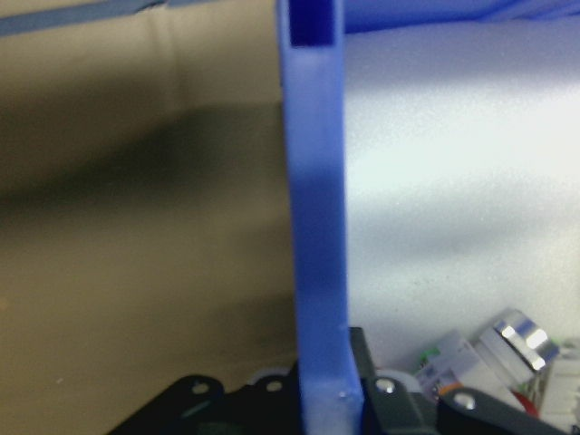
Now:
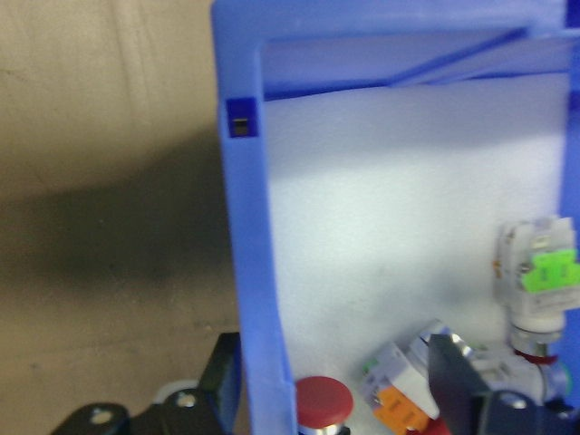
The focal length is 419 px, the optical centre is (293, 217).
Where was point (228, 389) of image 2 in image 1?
on the gripper
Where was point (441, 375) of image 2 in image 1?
on the gripper
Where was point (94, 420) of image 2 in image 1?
on the gripper
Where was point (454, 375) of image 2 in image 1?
on the gripper
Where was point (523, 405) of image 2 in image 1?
on the gripper
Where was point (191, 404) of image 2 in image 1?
on the gripper
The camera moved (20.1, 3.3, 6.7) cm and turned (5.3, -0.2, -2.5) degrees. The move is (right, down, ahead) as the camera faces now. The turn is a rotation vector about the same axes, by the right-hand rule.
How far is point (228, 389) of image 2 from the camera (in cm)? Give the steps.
Same point in image 1: it moves with the camera, so can't triangulate
Estimated depth ≈ 12.4 cm
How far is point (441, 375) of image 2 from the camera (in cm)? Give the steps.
Same point in image 1: it moves with the camera, so can't triangulate
Estimated depth ≈ 13.2 cm
